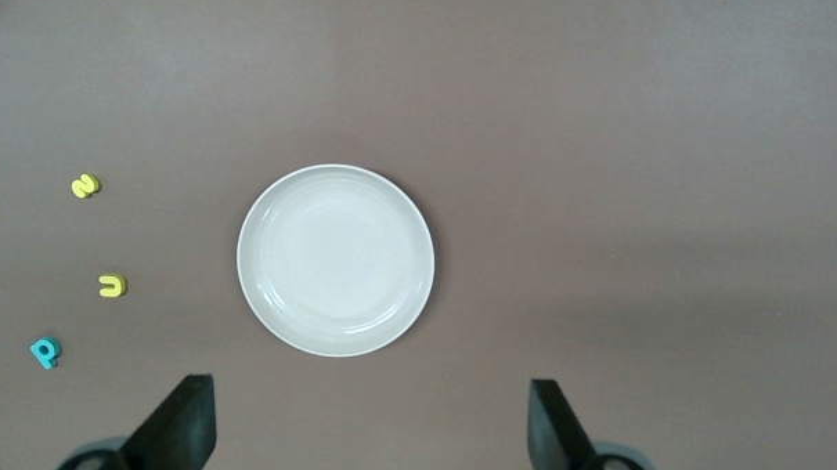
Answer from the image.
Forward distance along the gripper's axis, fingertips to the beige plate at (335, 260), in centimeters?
38.6
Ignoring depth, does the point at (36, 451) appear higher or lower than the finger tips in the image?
lower
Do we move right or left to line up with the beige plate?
left
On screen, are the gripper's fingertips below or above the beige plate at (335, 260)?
below
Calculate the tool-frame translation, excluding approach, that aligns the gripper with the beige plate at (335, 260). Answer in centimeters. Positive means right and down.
-6.4, 5.2
